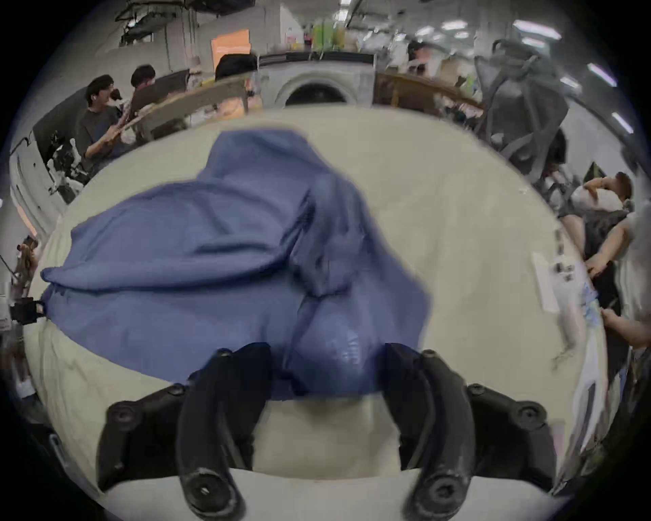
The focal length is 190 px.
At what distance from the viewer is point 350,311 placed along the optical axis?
11.2 cm

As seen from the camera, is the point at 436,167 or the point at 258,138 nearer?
the point at 258,138

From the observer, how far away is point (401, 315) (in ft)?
0.393

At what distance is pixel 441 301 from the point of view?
13.2cm

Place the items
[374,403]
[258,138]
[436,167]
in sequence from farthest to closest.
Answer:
[436,167] → [258,138] → [374,403]

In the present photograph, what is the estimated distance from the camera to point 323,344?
9.9 centimetres

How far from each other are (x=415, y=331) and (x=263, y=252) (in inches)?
4.71

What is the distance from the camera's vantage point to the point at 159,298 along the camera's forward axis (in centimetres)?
12.3

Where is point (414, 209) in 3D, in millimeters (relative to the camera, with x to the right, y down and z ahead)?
(98, -56, 193)

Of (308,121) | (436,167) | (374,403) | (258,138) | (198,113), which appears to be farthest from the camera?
(198,113)

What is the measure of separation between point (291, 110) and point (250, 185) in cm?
55.0

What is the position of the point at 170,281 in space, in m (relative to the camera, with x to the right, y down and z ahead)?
(-0.123, 0.017, 0.121)

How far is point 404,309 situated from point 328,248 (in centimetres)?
7.0

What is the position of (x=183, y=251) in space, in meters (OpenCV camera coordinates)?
(-0.137, -0.009, 0.153)

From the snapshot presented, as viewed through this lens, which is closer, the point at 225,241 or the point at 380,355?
the point at 380,355

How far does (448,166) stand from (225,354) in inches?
15.49

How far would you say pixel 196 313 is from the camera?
117 millimetres

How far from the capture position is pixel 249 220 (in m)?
0.162

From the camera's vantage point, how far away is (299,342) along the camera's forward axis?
0.103 m

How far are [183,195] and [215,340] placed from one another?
18.8 cm

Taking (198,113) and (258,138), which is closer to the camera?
(258,138)

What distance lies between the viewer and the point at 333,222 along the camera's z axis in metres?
0.155

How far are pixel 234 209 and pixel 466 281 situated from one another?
0.226 meters
